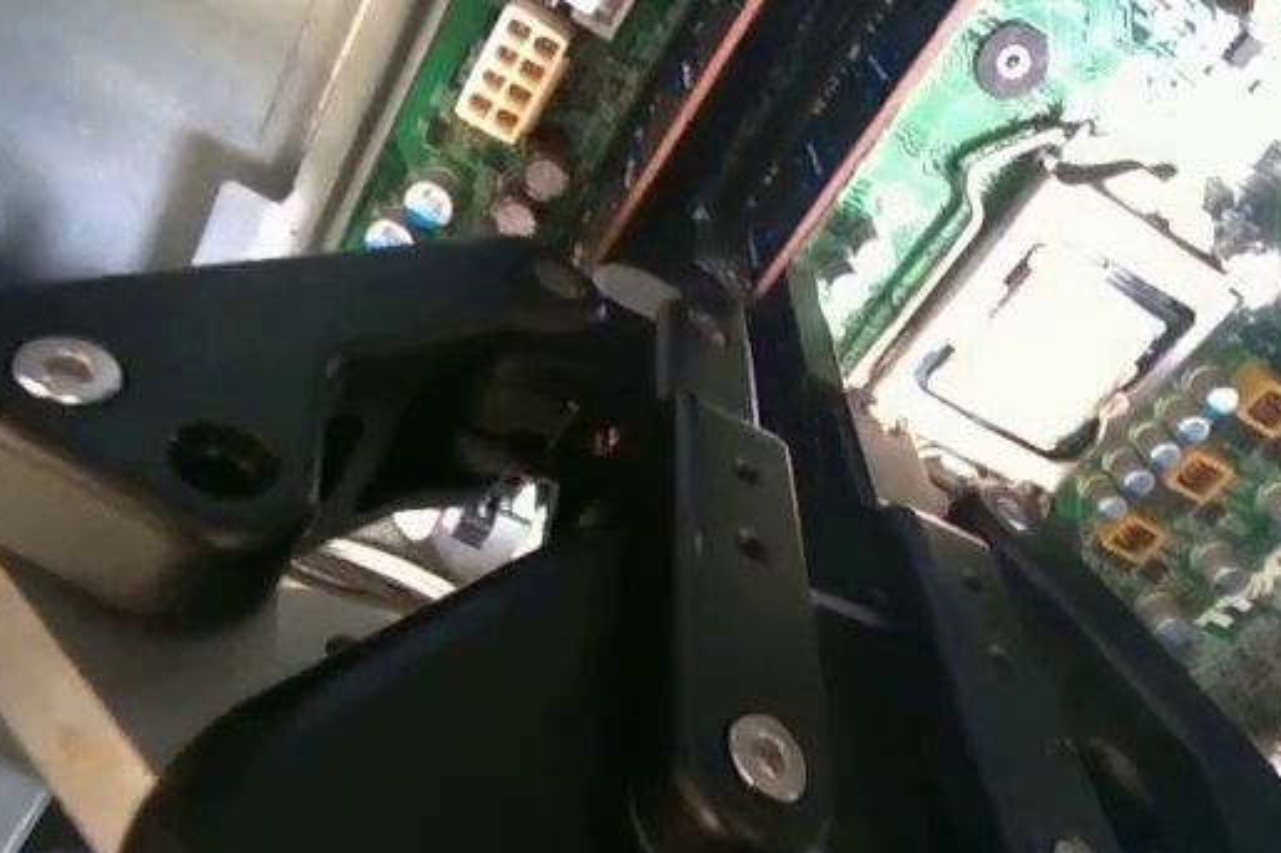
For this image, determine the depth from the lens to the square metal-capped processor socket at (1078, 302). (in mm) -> ~174 millimetres
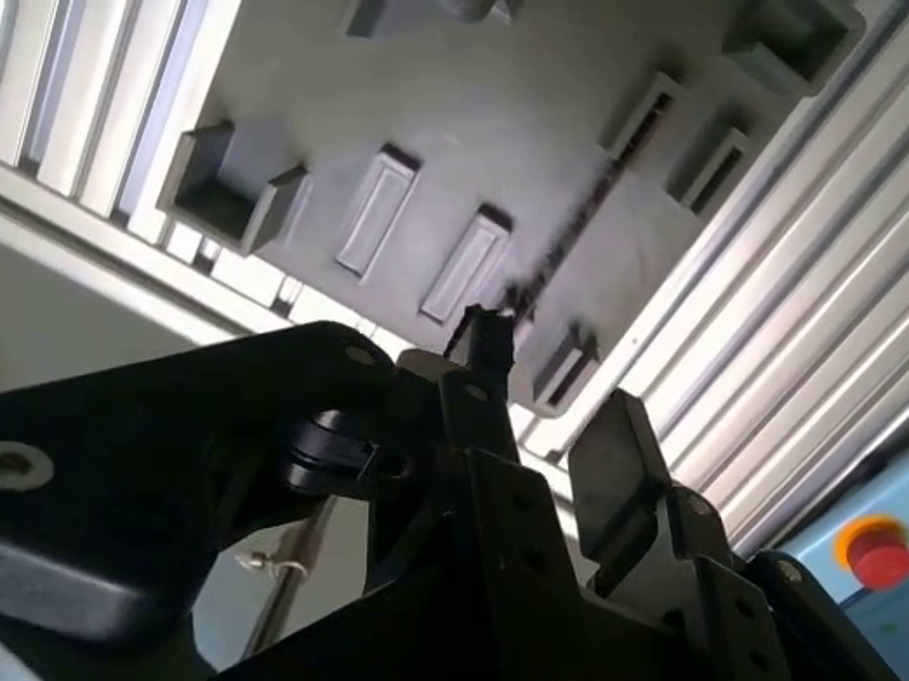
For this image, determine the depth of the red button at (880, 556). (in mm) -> ~340 millimetres
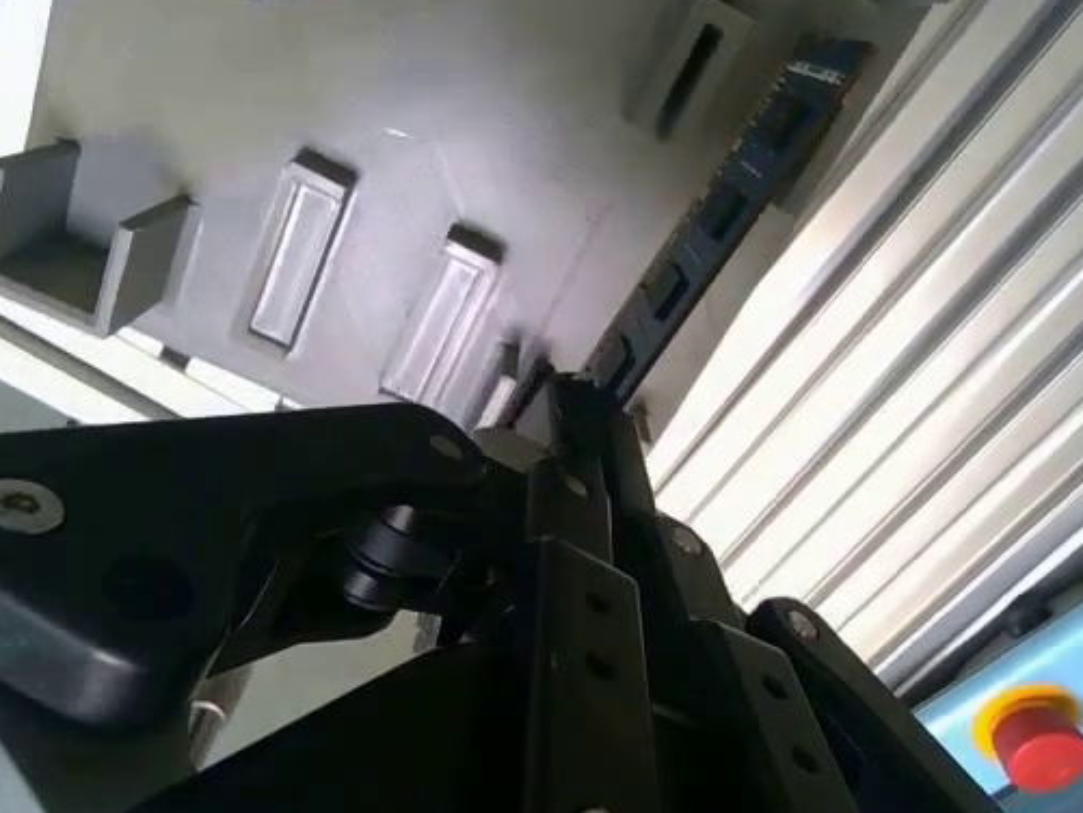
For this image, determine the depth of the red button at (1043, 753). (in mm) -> ~289 millimetres
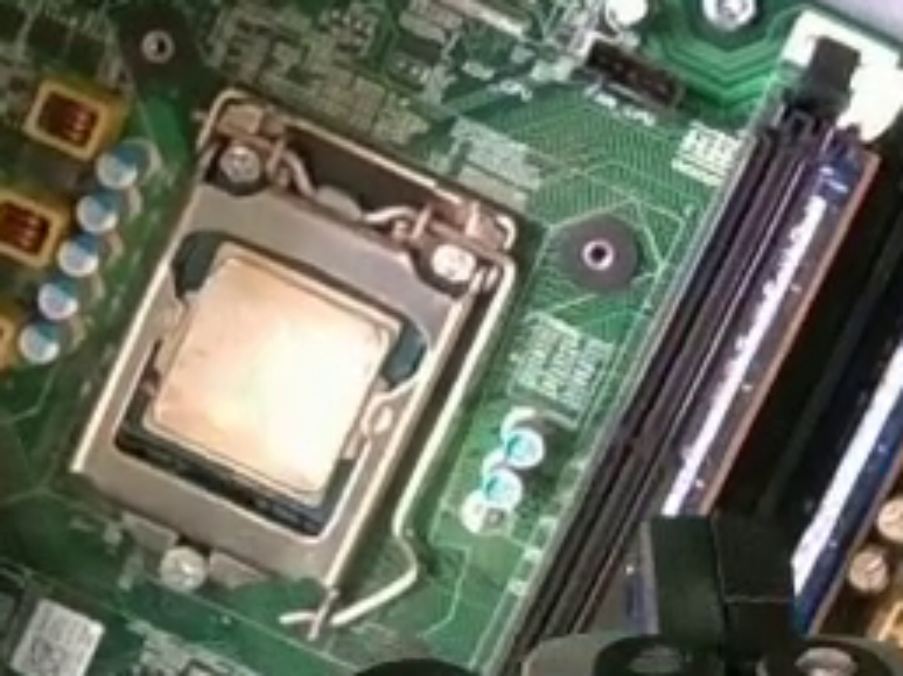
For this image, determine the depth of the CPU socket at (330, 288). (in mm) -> ~212 millimetres
